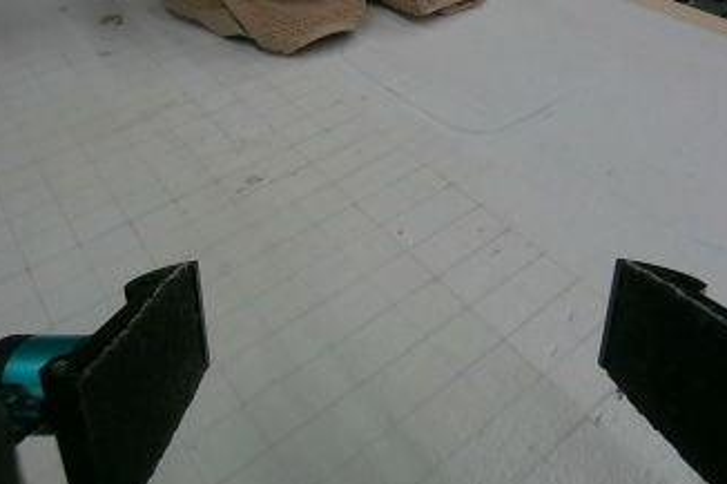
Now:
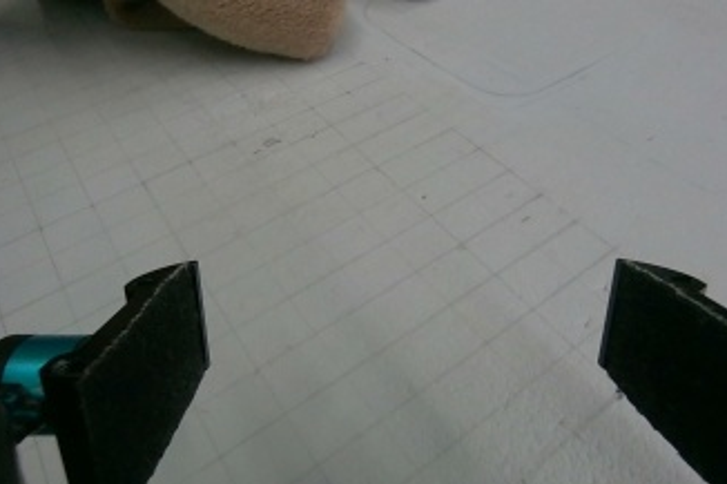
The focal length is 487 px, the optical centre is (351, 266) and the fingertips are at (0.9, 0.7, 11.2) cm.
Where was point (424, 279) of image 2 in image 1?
[401, 313]
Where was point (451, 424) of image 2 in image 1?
[428, 453]
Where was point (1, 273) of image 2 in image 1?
out of view
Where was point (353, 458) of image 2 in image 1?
out of view
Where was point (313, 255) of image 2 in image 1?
[295, 291]
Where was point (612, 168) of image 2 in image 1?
[575, 201]
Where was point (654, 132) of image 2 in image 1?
[614, 167]
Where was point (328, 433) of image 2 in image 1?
[313, 464]
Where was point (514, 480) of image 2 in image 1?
out of view
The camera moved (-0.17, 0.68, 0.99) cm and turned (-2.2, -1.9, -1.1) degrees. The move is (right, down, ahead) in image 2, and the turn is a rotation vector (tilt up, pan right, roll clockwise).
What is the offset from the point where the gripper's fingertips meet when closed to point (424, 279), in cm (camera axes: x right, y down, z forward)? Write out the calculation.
Match in image 1: (401, 313)
Lens distortion: small
Without the rotation = (401, 313) rotated by (2.2, 1.9, 1.1) degrees = (416, 295)
Shift in y = 295 - 279 = 16 px
Pixels from centre = 295 - 266 = 29 px
Depth = (focal length × move down - pixels from centre × move ahead) / shift = (487 × 0.68 - 29 × 0.99) / 16 = (331.16 - 28.71) / 16 = 302.45 / 16 = 18.9 cm
Right of the camera = (x - centre x) × depth / focal length = (424 - 351) × 18.9 / 487 = 2.8 cm
Down from the camera = (y - centre y) × depth / focal length = (279 - 266) × 18.9 / 487 = 0.5 cm
From the fingertips = (right, down, depth) - fingertips = (2.8, 0.5, 18.9) - (0.9, 0.7, 11.2) = (1.9, -0.2, 7.7) cm
Is that point where the fingertips would close? no
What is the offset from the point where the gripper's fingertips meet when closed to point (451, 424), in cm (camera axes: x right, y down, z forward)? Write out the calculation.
Match in image 1: (428, 453)
Lens distortion: small
Without the rotation = (428, 453) rotated by (2.2, 1.9, 1.1) degrees = (440, 434)
Shift in x = 440 - 451 = -11 px
Pixels from centre = 440 - 351 = 89 px
Depth = (focal length × move right - pixels from centre × move ahead) / shift = (487 × (-0.17) - 89 × 0.99) / (-11) = (-82.79 - 88.11) / (-11) = -170.9 / (-11) = 15.5 cm
Right of the camera = (x - centre x) × depth / focal length = (451 - 351) × 15.5 / 487 = 3.2 cm
Down from the camera = (y - centre y) × depth / focal length = (424 - 266) × 15.5 / 487 = 5.0 cm
From the fingertips = (right, down, depth) - fingertips = (3.2, 5.0, 15.5) - (0.9, 0.7, 11.2) = (2.3, 4.3, 4.3) cm
Is that point where the fingertips would close? no
